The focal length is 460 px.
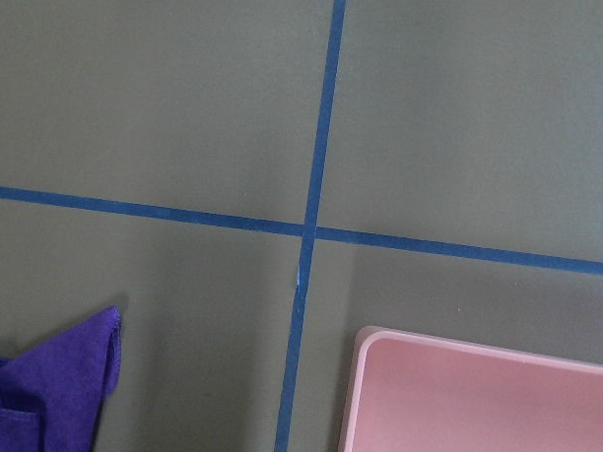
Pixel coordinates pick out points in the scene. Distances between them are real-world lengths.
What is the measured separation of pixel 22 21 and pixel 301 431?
1.360 feet

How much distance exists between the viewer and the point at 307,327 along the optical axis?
364 millimetres

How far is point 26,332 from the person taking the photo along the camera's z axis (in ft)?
1.22

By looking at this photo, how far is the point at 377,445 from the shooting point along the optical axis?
0.35m

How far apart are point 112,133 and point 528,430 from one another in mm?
408

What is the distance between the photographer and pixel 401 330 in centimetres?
36.2

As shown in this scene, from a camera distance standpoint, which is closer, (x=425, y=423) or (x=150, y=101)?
(x=425, y=423)

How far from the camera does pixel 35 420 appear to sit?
1.104 ft

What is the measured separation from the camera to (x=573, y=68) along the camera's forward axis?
14.81 inches

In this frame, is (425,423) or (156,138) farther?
(156,138)

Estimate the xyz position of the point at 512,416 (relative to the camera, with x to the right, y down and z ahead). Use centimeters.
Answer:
(16.3, 14.7, 35.1)

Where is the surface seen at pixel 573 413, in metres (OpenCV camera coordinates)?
(0.211, 0.145, 0.351)

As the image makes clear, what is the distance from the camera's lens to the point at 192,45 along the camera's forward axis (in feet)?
1.26

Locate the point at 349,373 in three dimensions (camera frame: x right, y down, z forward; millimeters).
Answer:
(38, 117, 360)

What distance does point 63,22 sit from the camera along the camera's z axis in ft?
1.27

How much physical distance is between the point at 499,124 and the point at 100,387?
0.38 m

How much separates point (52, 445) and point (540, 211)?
42.0 cm

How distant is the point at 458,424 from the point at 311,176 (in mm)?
225

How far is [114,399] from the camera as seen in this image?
366mm

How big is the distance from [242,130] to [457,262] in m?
0.21
